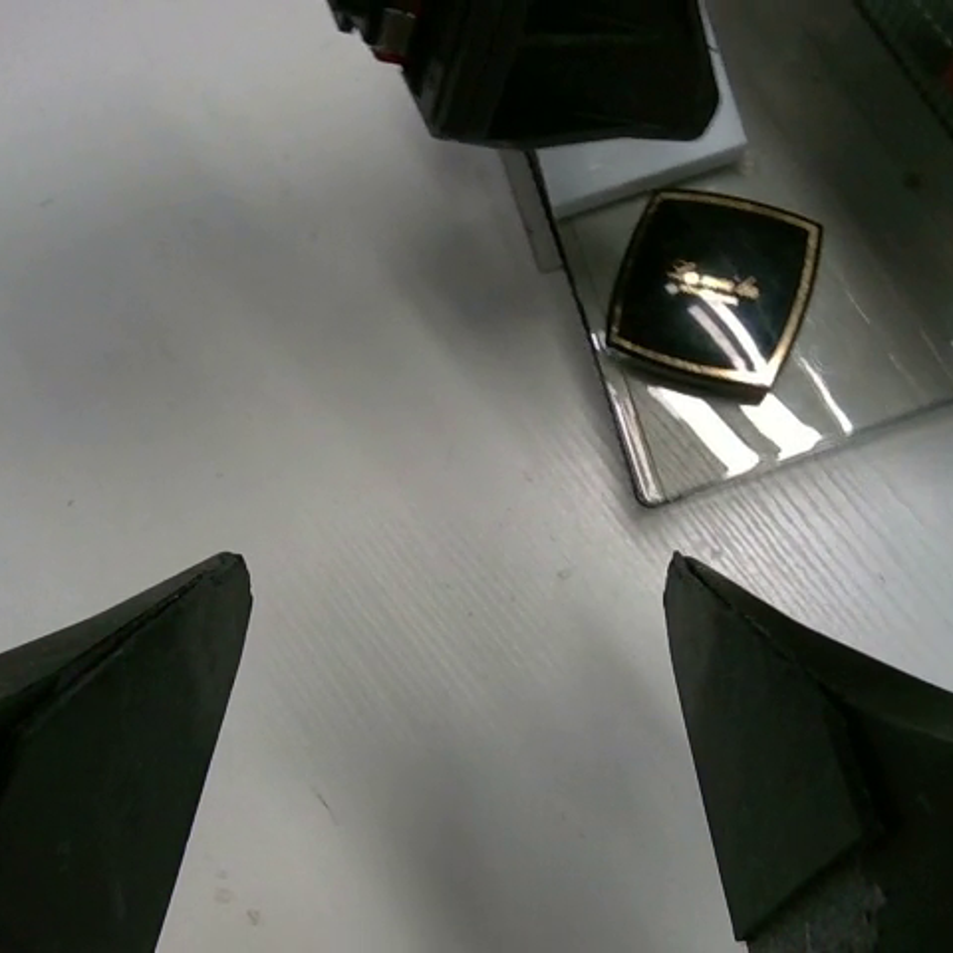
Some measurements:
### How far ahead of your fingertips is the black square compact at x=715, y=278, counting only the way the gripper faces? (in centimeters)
15.0 cm.

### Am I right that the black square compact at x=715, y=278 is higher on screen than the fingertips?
Yes.

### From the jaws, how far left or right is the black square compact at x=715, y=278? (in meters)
0.085 m right.

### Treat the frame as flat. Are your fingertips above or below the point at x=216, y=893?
Above.

